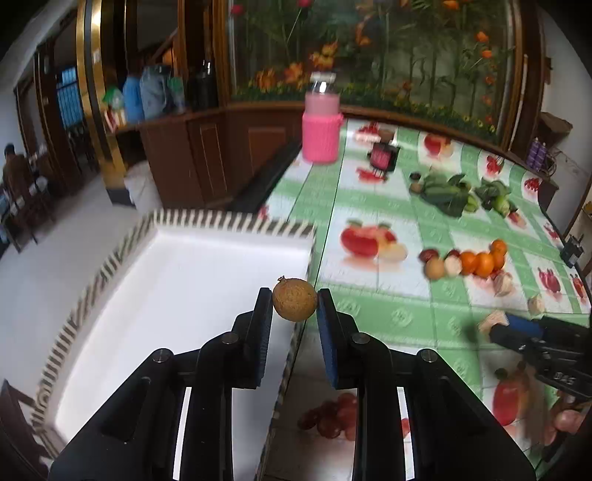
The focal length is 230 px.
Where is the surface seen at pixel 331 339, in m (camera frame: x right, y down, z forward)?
(0.015, 0.038, 0.082)

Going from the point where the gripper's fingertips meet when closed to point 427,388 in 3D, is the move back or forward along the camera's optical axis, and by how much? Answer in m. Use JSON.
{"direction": "back", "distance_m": 0.079}

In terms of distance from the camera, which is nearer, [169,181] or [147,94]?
[147,94]

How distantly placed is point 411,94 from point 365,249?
124.2 cm

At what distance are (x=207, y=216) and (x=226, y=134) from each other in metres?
1.243

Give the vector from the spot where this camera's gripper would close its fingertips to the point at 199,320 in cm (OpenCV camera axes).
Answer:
(-8.6, 3.8, 6.0)

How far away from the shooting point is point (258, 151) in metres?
1.326

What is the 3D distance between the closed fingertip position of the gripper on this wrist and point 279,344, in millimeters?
74

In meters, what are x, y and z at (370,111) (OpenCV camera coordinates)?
(0.417, -0.707, 1.040)

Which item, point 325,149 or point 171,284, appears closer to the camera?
point 171,284

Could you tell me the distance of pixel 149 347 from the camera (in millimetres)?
161

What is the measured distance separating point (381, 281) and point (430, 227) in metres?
0.148

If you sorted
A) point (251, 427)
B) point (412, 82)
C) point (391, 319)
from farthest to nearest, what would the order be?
1. point (412, 82)
2. point (391, 319)
3. point (251, 427)

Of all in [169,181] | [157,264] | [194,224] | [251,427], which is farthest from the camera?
[169,181]

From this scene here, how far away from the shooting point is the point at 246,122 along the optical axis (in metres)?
1.203

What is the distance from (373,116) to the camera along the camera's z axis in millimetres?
1045

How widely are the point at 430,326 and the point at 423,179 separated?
1.105 feet

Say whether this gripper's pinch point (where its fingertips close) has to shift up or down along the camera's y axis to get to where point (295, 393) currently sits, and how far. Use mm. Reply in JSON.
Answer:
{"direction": "down", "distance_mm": 88}

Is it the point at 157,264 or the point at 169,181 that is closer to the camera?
the point at 157,264

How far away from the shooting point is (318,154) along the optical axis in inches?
17.24

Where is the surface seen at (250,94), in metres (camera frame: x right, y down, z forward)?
(-0.255, -0.873, 1.129)

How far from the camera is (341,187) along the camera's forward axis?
0.389 metres

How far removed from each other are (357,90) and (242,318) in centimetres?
135.8

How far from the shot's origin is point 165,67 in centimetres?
104.0

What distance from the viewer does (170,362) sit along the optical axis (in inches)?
2.49

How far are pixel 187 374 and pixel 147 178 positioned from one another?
178.3cm

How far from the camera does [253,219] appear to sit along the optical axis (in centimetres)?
24.4
